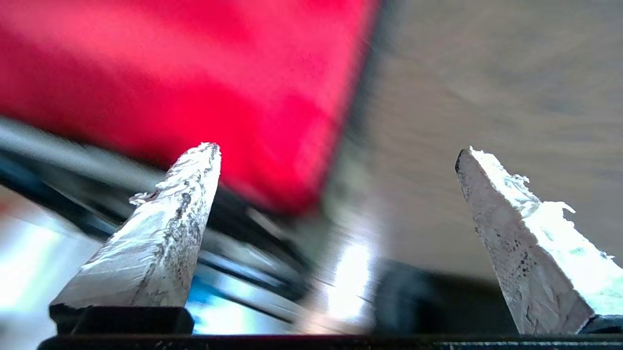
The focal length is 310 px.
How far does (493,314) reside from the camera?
1.620 feet

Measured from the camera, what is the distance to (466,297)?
1.710 ft

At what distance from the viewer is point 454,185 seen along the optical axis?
0.334 m

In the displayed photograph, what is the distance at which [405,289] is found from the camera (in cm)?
59.4

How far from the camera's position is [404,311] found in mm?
579
